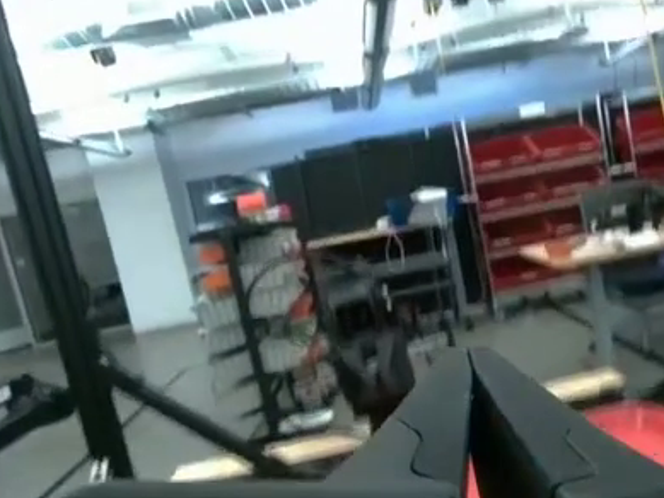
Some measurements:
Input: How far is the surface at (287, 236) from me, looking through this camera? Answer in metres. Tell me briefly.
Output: Maybe 3.1 m.
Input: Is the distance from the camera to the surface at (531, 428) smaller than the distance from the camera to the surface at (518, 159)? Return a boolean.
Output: True
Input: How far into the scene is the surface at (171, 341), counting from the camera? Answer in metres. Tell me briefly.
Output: About 5.1 m.
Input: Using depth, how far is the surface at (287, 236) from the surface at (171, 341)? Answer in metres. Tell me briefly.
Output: Approximately 2.5 m.
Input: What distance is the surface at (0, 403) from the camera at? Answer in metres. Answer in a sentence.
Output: It's about 0.9 m away.
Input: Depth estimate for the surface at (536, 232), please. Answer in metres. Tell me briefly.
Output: Somewhere near 4.3 m.
